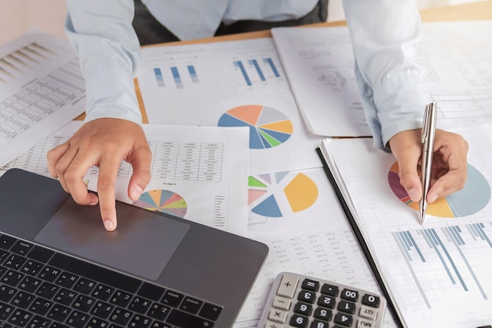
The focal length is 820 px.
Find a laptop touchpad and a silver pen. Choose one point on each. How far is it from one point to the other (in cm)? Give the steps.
Laptop touchpad: pixel (119, 245), depth ≈ 76.5 cm
Silver pen: pixel (427, 154), depth ≈ 82.5 cm
Difference across the image ≈ 31.3 cm
Depth difference = 82.5 - 76.5 = 6.0 cm
Distance = √(difference across the image² + depth difference²) = √(31.3² + 6.0²) = 31.9 cm
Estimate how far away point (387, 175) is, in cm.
85.8
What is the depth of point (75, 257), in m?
0.751
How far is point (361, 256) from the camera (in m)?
0.781
